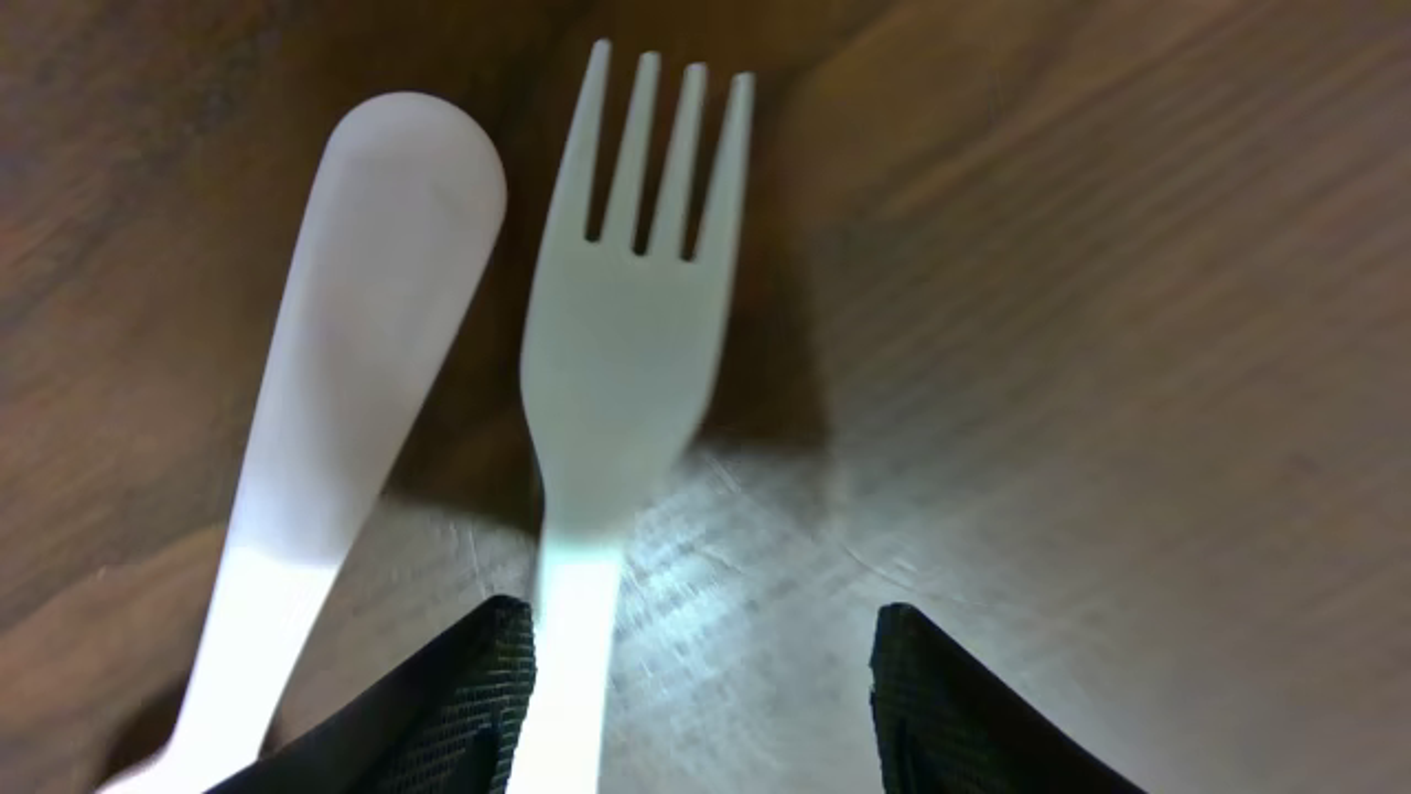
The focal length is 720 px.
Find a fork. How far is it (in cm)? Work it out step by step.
Position in the image: (625, 327)
Endpoints: (525, 410), (687, 441)
Span in pixels = sqrt((687 - 525)**2 + (441 - 410)**2) = 165 px
True span ~ 2.4 cm
Distance = focal length * true span / span in pixels = 720 * 2.4 / 165 = 10.5 cm
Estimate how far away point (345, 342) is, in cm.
9.8
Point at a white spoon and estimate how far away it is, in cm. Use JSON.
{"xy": [404, 212], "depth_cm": 9.3}
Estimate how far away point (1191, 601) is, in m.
0.119
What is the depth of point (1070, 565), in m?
0.116
